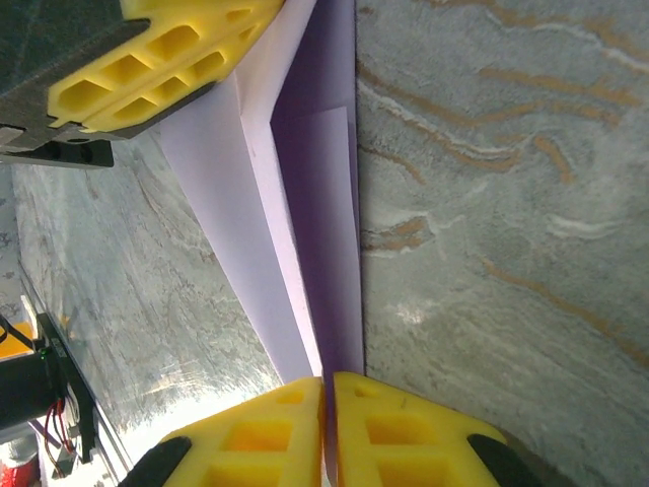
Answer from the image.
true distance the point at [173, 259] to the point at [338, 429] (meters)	0.12
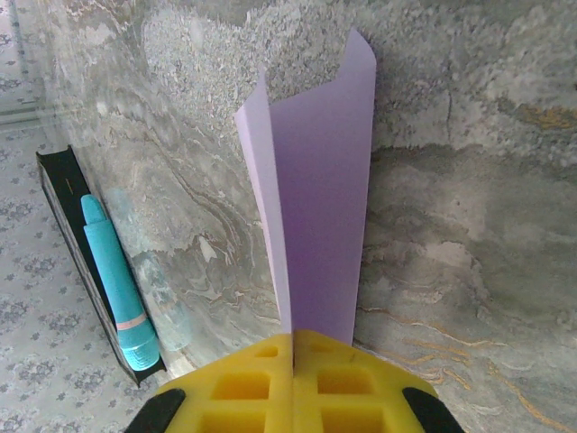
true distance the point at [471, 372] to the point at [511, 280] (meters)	0.03
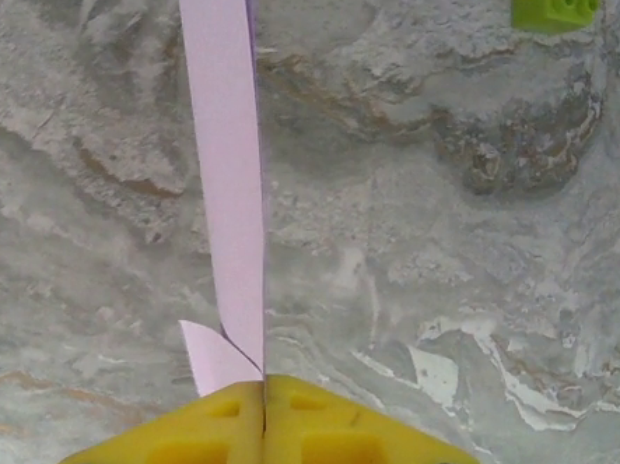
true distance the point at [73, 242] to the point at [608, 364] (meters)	0.29
